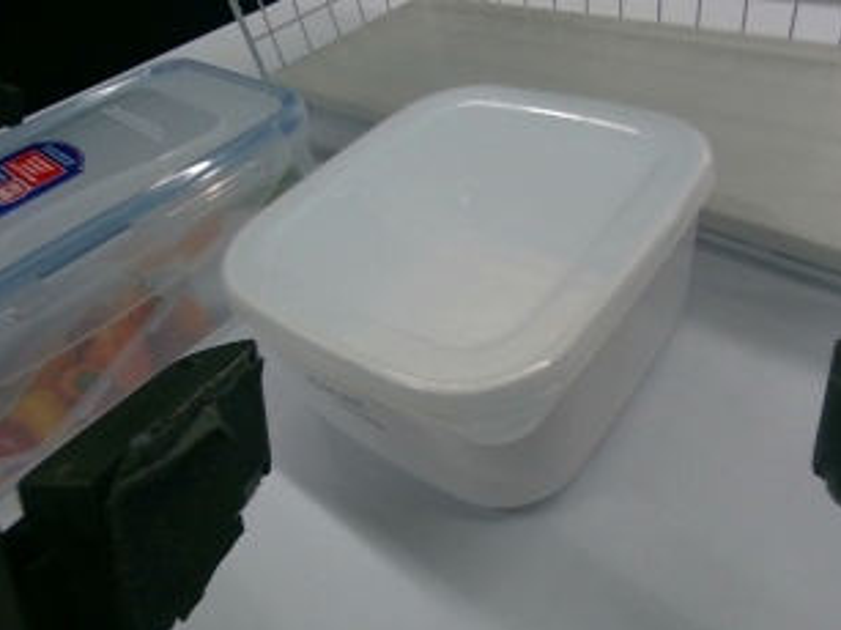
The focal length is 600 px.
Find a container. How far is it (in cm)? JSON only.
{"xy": [491, 335], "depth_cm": 13.4}
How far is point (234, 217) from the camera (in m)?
0.219
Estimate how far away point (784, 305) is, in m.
0.207
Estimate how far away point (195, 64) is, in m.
0.272
